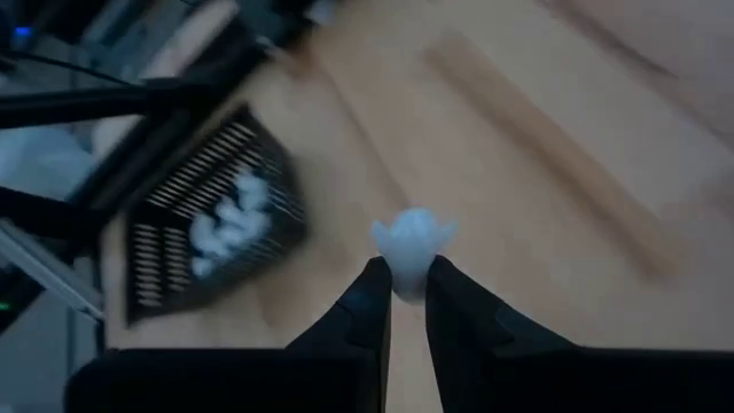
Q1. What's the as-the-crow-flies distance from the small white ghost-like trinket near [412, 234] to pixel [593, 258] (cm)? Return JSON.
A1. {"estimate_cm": 12.3}

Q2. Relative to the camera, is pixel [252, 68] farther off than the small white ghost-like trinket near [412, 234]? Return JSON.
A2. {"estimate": true}

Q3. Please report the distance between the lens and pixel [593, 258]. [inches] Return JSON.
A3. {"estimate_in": 7.1}

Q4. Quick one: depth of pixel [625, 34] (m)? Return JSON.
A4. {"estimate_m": 0.202}

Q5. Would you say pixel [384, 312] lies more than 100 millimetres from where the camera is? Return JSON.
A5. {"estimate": false}

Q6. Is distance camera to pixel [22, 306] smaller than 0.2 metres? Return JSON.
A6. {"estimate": false}

